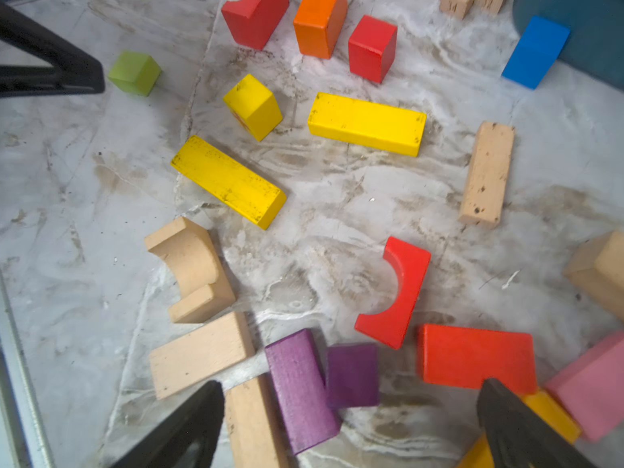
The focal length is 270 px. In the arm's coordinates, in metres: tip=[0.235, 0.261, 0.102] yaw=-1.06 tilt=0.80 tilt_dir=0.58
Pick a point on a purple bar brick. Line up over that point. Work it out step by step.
Purple bar brick: at (311, 421)
Going straight down, the gripper lands at: (361, 375)
Gap right in the image ~ -0.030 m
Gap up in the image ~ -0.025 m
Image right, in the arm's axes = (cos(yaw), sin(yaw)) = (cos(-1.06), sin(-1.06)) = (0.489, -0.872)
Image up, in the arm's axes = (-sin(yaw), cos(yaw)) = (0.872, 0.489)
Move = gap right * image right + gap up * image up = -0.030 * (0.489, -0.872) + (-0.025) * (0.872, 0.489) = (-0.036, 0.014) m
Goal = tip + move = (0.235, 0.261) + (-0.036, 0.014) = (0.199, 0.275) m
Distance to move = sqrt((-0.036)**2 + 0.014**2) = 0.039 m
Lined up before moving (within 0.02 m)? 0.039 >= 0.02, so no
